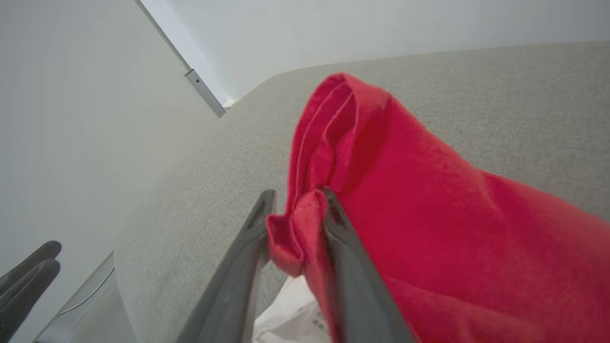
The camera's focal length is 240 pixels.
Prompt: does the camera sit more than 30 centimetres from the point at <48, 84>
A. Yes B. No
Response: A

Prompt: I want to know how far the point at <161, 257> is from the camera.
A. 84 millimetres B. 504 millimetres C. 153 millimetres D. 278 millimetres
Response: D

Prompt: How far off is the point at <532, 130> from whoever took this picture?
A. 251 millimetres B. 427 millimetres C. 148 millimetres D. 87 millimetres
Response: C

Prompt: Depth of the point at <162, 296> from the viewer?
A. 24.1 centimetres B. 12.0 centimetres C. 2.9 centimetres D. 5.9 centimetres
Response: A

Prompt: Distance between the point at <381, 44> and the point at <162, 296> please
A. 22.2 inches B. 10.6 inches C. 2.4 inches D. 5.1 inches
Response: A

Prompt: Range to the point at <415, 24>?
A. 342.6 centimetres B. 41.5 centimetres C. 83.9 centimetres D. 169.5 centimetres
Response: B

